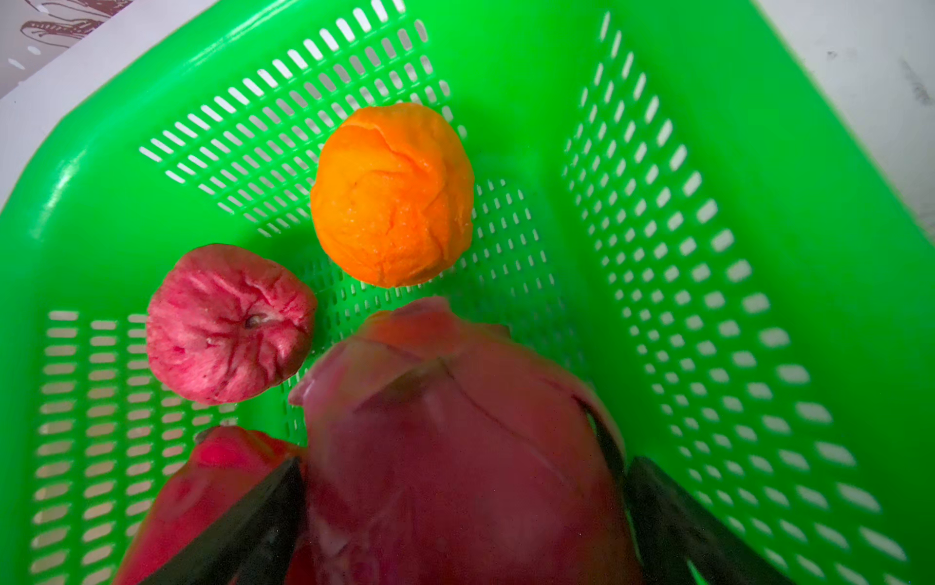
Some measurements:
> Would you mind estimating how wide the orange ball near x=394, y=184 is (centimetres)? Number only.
6.5
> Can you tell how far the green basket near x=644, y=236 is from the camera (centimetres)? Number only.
11.8
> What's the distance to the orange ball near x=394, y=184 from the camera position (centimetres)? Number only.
12.1
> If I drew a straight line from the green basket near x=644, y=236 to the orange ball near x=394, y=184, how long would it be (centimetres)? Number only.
9.2
